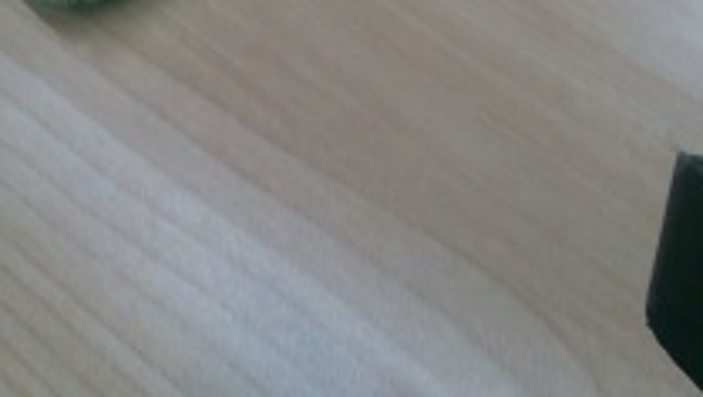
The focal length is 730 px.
Q1. More than 0.4 m between the camera and the point at x=435, y=257? Return JSON.
A1. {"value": false}

Q2. Quick one: depth of the point at x=506, y=35 in meters? Return JSON.
A2. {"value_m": 0.198}

Q3. I want to know how far the point at x=435, y=257 is from the point at x=82, y=186. (Unit: meters) Return JSON.
A3. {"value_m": 0.080}

